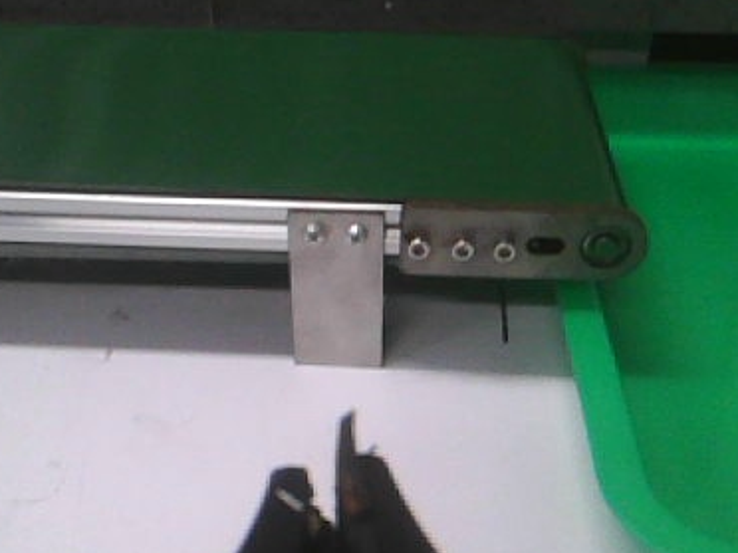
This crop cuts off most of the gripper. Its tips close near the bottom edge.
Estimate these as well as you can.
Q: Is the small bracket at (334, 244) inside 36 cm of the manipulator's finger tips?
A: yes
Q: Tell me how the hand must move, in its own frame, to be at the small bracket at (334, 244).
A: right by 0.3 cm / down by 3.9 cm / forward by 22.2 cm
